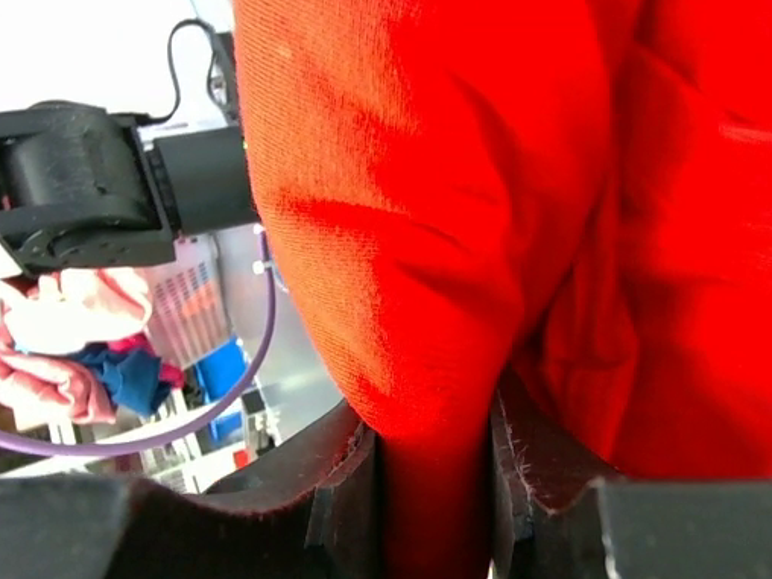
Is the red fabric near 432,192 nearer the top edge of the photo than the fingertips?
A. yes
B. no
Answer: A
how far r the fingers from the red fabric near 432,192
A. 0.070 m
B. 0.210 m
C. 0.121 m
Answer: A
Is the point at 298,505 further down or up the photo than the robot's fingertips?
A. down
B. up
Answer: A
